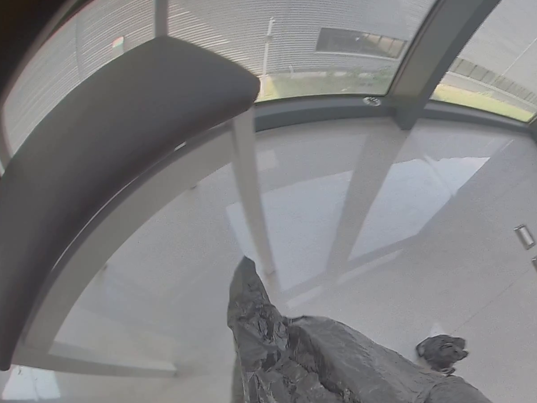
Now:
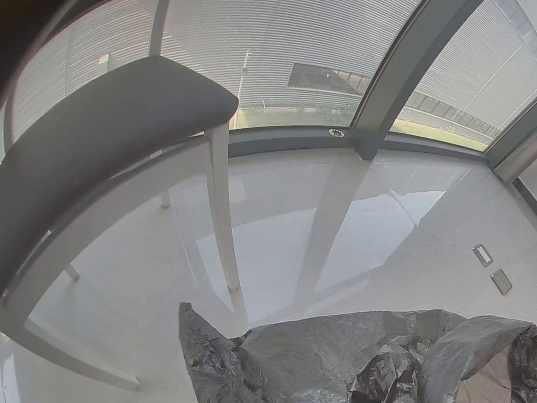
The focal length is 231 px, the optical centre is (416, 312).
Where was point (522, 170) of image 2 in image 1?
out of view
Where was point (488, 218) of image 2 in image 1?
[531, 195]
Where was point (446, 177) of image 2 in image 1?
[486, 146]
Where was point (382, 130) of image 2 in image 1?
[421, 99]
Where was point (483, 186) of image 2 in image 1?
[526, 160]
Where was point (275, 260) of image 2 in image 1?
[310, 239]
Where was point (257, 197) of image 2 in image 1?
[289, 172]
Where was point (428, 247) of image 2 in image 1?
[469, 226]
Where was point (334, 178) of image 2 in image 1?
[370, 150]
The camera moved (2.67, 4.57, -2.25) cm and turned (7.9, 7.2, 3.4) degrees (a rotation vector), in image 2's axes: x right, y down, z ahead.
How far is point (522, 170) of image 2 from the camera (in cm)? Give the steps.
Match in image 1: out of view, so can't triangulate
Depth by eye ≈ 176.0 cm
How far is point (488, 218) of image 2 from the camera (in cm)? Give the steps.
Match in image 1: (531, 195)
Lens distortion: too large to triangulate
Depth by eye ≈ 137.5 cm
